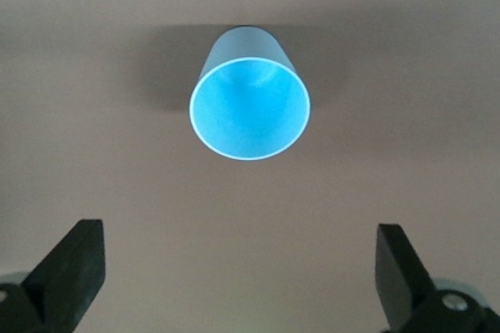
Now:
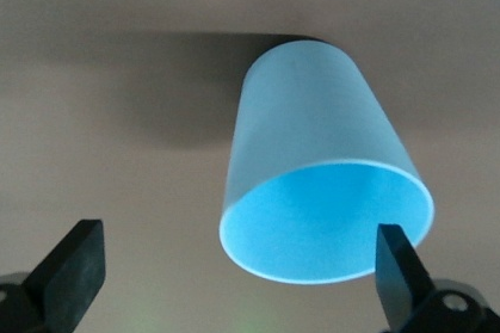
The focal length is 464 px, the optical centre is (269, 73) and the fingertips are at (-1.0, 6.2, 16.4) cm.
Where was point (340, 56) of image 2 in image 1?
[269, 38]
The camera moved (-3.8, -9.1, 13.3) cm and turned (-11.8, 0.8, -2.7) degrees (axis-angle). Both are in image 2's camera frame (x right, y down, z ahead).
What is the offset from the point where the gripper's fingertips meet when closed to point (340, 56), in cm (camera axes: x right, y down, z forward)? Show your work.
Same point in image 1: (269, 38)
Lens distortion: small
Corrected for the turn = (269, 38) rotated by (11.8, -0.8, 2.7) degrees = (266, -61)
Shift in y = -61 - 56 = -117 px
Pixels from centre = -61 - 73 = -134 px
Depth = (focal length * move down - pixels from centre * move ahead) / shift = (464 * (-9.1) - (-134) * 13.3) / (-117) = (-4222.4 - (-1782.2)) / (-117) = -2440.2 / (-117) = 20.9 cm
Right of the camera = (x - centre x) * depth / focal length = (340 - 269) * 20.9 / 464 = 3.2 cm
Down from the camera = (y - centre y) * depth / focal length = (56 - 73) * 20.9 / 464 = -0.8 cm
From the fingertips = (right, down, depth) - fingertips = (3.2, -0.8, 20.9) - (-1.0, 6.2, 16.4) = (4.2, -7.0, 4.5) cm
Would the fingertips close on that exact spot? no
